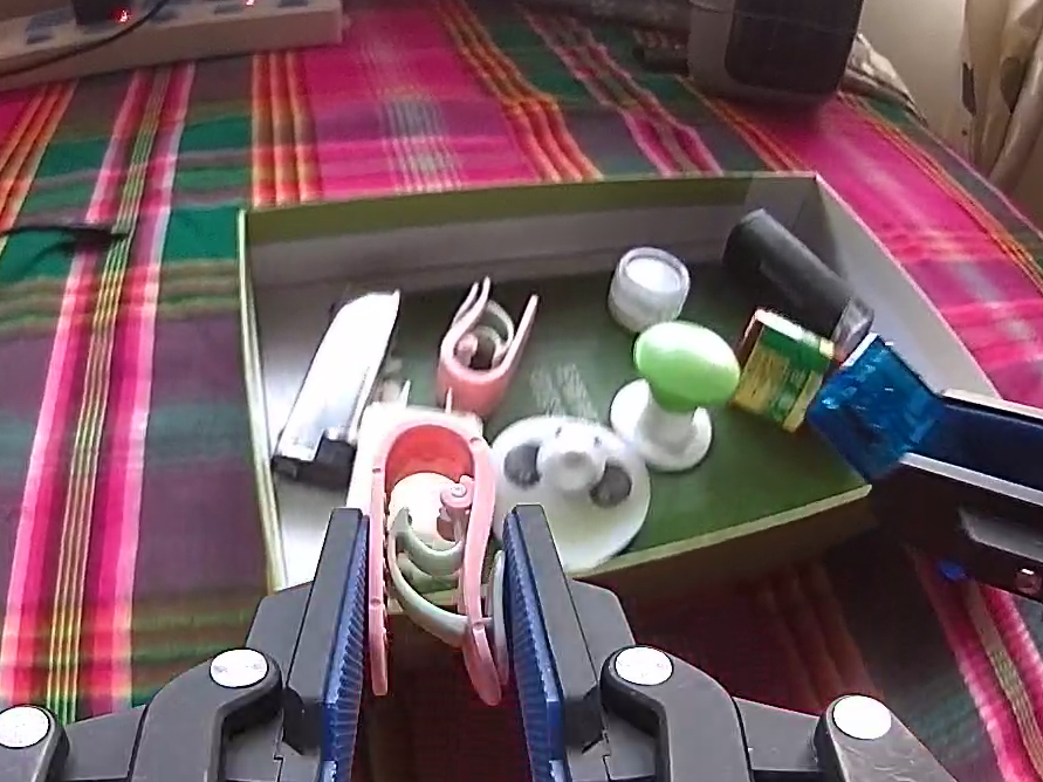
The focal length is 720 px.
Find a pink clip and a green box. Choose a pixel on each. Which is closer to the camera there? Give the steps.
Pink clip: pixel (480, 331), depth ≈ 22.7 cm
Green box: pixel (558, 241), depth ≈ 26.9 cm
Depths: 22.7 < 26.9
Closer: pink clip
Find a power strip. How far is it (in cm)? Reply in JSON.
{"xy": [279, 14], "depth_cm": 40.2}
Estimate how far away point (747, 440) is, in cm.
22.0
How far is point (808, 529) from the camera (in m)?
0.168
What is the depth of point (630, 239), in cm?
27.5
